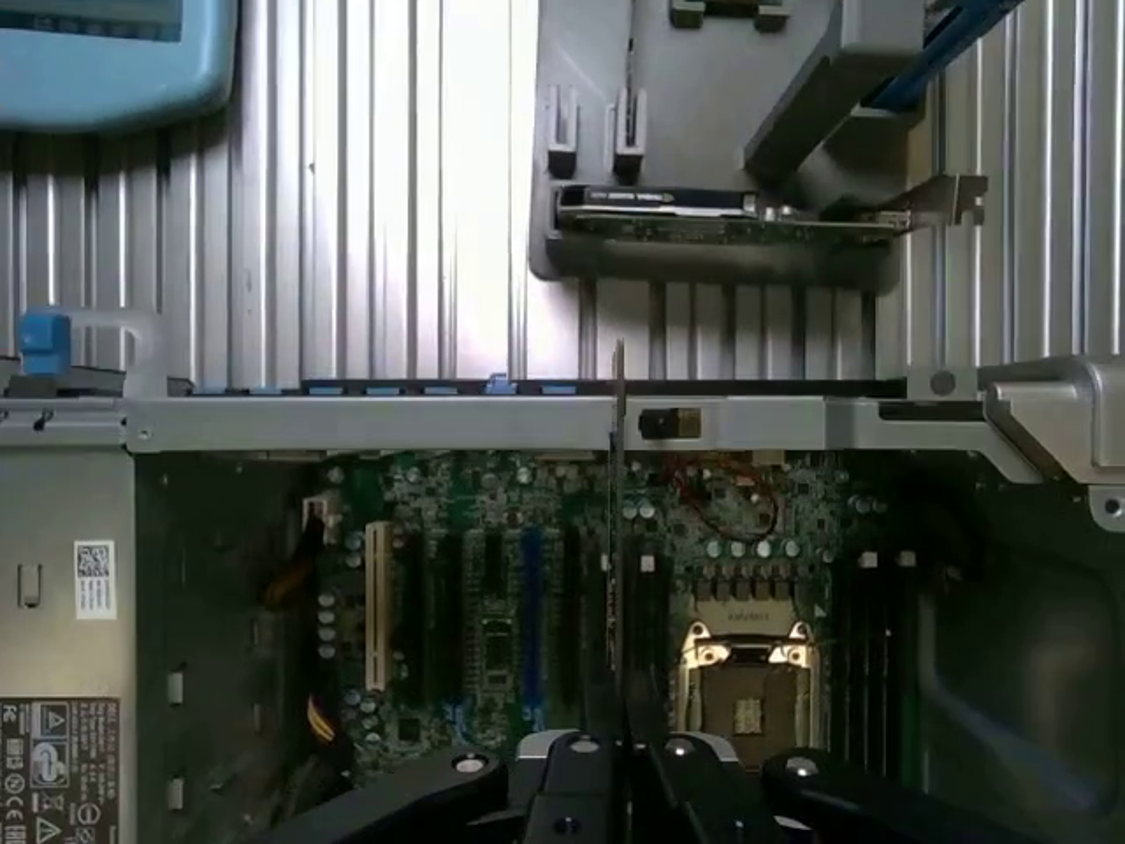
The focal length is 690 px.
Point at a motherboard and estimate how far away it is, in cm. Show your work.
Location: (463, 567)
Edge pixels: (316, 620), (833, 597)
Size in the image = √((833 - 316)² + (620 - 597)²) = 518 px
Real size ≈ 27.7 cm
Distance from the camera = focal length · real size / size in the image = 690 · 27.7 / 518 = 36.9 cm
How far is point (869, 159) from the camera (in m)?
0.385
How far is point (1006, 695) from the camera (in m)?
0.303
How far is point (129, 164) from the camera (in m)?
0.386
